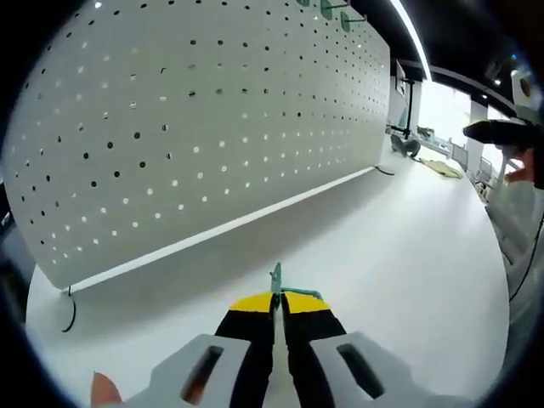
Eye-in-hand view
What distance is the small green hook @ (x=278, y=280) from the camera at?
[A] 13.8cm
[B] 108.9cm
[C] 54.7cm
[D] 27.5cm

A

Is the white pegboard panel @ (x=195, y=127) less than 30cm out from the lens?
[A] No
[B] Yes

B

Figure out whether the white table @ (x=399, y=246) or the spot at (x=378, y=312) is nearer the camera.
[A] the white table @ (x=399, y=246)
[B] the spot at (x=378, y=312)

B

